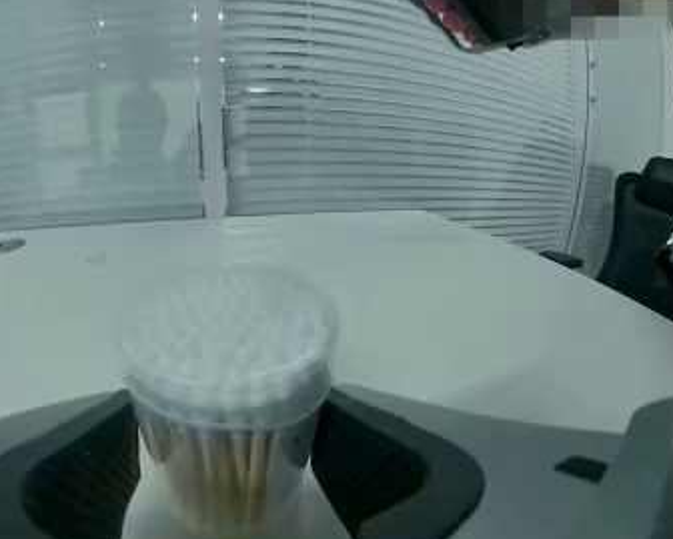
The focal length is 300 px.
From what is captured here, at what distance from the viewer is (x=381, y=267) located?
32.0 centimetres

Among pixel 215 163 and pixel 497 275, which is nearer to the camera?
pixel 497 275

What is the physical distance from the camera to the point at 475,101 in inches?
23.88

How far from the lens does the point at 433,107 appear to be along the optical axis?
565mm

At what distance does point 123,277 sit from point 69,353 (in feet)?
0.367

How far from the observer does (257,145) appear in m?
0.446

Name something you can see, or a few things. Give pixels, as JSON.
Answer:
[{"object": "clear round plastic swab container", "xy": [231, 383]}]

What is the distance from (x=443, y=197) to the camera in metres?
0.652

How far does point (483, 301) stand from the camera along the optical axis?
274mm

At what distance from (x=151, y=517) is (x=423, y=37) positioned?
715 millimetres

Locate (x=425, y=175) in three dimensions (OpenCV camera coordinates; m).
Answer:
(0.181, -0.180, 0.610)

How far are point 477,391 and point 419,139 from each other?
51.6cm

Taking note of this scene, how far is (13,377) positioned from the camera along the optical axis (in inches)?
3.85

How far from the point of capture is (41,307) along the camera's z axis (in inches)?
6.16

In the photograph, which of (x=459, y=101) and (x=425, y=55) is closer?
(x=425, y=55)

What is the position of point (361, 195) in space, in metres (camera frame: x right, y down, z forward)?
(0.049, -0.133, 0.562)

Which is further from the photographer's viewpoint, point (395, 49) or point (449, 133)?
point (449, 133)

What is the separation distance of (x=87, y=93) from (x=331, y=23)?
0.407 metres
